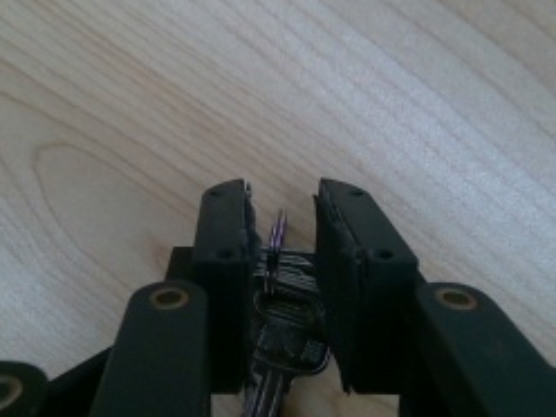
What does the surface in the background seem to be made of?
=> It seems to be made of light-coloured wood.
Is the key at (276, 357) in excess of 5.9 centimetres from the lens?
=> yes
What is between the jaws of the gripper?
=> A bunch of keys
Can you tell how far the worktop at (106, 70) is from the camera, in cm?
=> It's 12.5 centimetres away.
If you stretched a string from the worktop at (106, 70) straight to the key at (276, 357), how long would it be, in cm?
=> Straight line: 8.4 centimetres.
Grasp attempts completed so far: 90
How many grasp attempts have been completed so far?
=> 90 grasp attempts
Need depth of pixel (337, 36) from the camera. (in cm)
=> I'd say 12.2 centimetres.
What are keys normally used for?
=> They are normally used for opening and closing locks.
